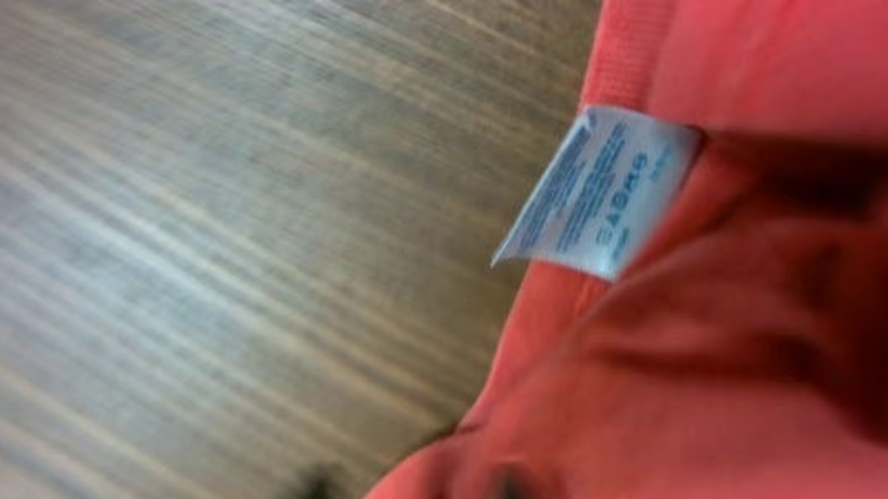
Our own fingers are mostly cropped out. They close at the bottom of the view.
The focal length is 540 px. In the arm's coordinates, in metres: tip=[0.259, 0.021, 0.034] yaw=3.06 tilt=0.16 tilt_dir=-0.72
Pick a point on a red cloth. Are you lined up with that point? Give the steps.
Red cloth: pixel (706, 415)
Spot straight below the gripper: (437, 365)
Error right in the image ≈ 0.060 m
Error up in the image ≈ 0.001 m
Image right, in the arm's axes = (cos(yaw), sin(yaw)) = (cos(3.06), sin(3.06)) = (-0.997, 0.082)
Image up, in the arm's axes = (-sin(yaw), cos(yaw)) = (-0.082, -0.997)
Move = error right * image right + error up * image up = 0.060 * (-0.997, 0.082) + 0.001 * (-0.082, -0.997) = (-0.060, 0.004) m
Target = tip + move = (0.259, 0.021) + (-0.060, 0.004) = (0.199, 0.025) m
Length of the move = sqrt((-0.060)^2 + 0.004^2) = 0.060 m
Lined up (within 0.02 m)? 0.060 >= 0.02, so no
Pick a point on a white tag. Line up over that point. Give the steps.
White tag: pixel (613, 174)
Spot straight below the gripper: (437, 365)
Error right in the image ≈ 0.036 m
Error up in the image ≈ 0.050 m
Image right, in the arm's axes = (cos(yaw), sin(yaw)) = (cos(3.06), sin(3.06)) = (-0.997, 0.082)
Image up, in the arm's axes = (-sin(yaw), cos(yaw)) = (-0.082, -0.997)
Move = error right * image right + error up * image up = 0.036 * (-0.997, 0.082) + 0.050 * (-0.082, -0.997) = (-0.040, -0.047) m
Target = tip + move = (0.259, 0.021) + (-0.040, -0.047) = (0.219, -0.026) m
Length of the move = sqrt((-0.040)^2 + (-0.047)^2) = 0.062 m
Lined up to begin with (within 0.02 m)? 0.062 >= 0.02, so no
